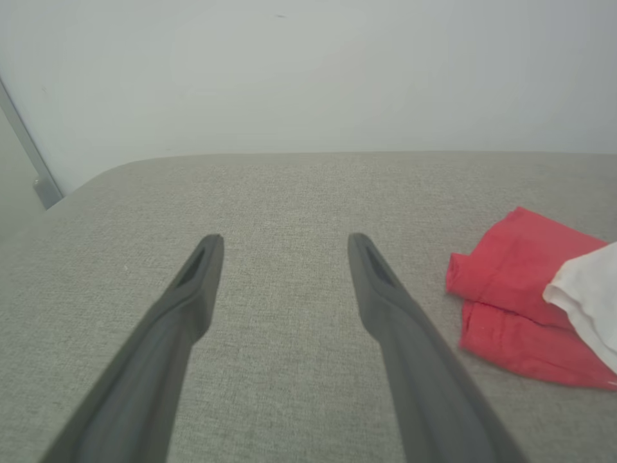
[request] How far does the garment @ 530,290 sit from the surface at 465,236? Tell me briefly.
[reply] Estimated: 79 millimeters.
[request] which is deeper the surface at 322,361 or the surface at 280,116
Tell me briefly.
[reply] The more distant is the surface at 280,116.
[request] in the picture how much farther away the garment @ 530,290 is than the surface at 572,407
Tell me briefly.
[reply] The garment @ 530,290 is 27 millimeters farther back.
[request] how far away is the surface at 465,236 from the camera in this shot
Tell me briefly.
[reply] That's 260 millimeters.
